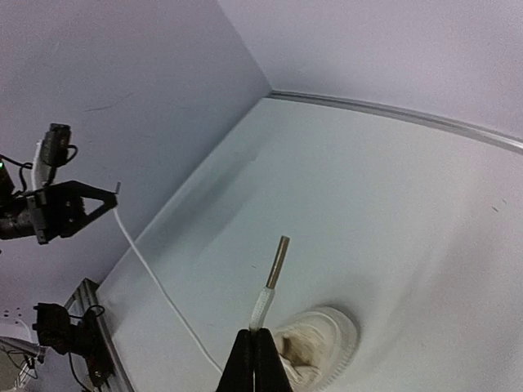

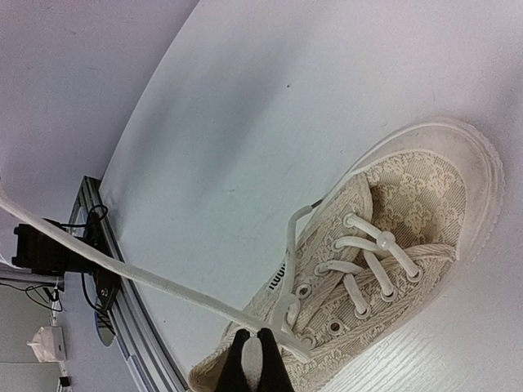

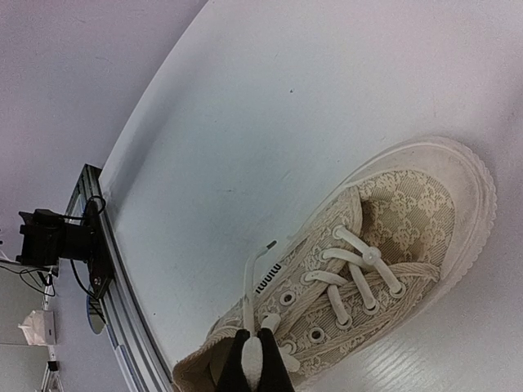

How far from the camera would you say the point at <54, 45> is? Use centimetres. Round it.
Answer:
Around 36cm.
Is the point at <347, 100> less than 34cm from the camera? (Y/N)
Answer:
Y.
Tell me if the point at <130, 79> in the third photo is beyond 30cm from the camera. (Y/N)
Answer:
Y.
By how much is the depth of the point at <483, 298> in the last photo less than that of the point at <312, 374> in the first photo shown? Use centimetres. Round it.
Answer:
13cm.
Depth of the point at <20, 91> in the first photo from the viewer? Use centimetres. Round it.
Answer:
Around 41cm.
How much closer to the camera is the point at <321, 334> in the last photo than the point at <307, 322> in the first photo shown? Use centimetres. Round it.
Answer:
17cm.
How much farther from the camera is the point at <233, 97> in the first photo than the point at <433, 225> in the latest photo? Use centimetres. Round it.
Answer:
63cm.
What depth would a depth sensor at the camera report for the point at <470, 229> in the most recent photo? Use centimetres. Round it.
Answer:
Around 11cm.
